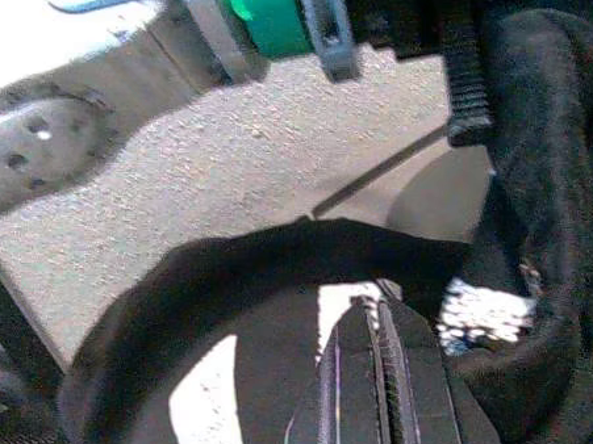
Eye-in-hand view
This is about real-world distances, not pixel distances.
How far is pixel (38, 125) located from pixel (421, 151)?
Approx. 21.4 centimeters
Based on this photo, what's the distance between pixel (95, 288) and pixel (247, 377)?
Approx. 26.4 centimeters
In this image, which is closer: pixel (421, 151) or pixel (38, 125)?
Pixel (38, 125)
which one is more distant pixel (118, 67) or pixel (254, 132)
Pixel (254, 132)
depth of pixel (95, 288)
Approx. 42.8 centimeters
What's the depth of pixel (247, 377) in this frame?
Approx. 20.7 centimeters
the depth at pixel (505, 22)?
Approx. 12.8 centimeters
